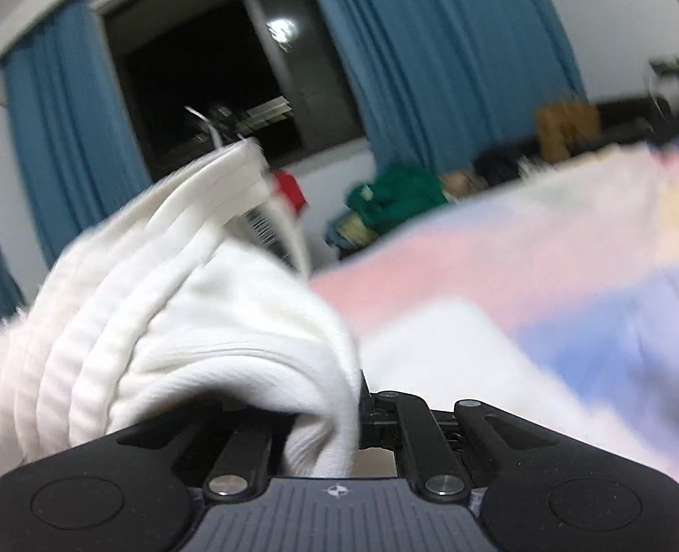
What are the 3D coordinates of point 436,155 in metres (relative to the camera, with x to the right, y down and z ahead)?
(0.487, -0.607, 1.756)

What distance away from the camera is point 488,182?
4.526 feet

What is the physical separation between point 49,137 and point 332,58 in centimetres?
175.4

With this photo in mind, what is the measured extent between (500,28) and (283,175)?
147.8 cm

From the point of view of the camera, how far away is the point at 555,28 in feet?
5.08

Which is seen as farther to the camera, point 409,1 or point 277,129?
point 277,129

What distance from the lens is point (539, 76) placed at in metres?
1.65

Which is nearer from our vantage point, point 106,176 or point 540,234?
point 540,234

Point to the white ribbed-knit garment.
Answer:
[175,319]

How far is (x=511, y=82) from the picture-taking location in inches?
65.46

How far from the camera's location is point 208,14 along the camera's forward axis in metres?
1.71

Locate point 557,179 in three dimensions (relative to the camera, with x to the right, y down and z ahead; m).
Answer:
(0.467, -0.210, 0.680)

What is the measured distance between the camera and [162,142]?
6.534 feet

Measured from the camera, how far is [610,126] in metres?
1.37

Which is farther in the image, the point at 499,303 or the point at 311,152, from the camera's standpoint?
the point at 311,152

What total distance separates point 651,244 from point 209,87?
219.3 centimetres

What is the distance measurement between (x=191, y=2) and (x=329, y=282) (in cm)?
218.0

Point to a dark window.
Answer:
(205,67)

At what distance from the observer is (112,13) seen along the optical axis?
1.59 meters
